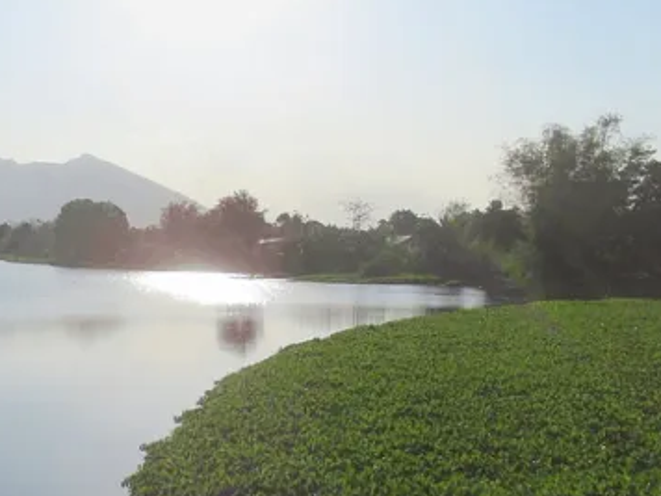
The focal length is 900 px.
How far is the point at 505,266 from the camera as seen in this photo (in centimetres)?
4307

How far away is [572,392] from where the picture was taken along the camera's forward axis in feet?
37.6

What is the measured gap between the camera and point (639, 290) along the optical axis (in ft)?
122

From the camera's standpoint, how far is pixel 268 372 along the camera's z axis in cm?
1487

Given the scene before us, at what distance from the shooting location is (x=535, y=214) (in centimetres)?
3904

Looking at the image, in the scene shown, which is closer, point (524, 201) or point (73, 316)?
point (73, 316)

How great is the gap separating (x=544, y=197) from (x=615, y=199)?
2.62 meters

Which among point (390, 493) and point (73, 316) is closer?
point (390, 493)

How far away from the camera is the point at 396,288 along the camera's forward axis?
48769 millimetres

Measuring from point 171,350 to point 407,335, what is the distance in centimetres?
569

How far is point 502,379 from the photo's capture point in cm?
1242

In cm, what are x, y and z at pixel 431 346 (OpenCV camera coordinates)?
(179, 181, 1689)

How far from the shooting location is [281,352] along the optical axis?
18536 mm

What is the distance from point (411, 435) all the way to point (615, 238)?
30.7 m

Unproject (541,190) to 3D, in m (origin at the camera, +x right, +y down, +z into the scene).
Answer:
(8.44, -2.31, 38.85)

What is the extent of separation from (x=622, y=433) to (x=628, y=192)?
1210 inches

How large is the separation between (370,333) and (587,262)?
2050 cm

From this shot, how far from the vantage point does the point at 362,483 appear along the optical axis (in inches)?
292

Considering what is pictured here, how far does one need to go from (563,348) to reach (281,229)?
191ft

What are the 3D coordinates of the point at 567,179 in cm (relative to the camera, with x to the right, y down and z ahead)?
(939, -273, 3860)

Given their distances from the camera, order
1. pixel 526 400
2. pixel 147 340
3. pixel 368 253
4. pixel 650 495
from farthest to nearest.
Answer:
pixel 368 253 > pixel 147 340 > pixel 526 400 > pixel 650 495

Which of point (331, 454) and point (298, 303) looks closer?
point (331, 454)

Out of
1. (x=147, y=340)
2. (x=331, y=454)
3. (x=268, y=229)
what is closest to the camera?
(x=331, y=454)
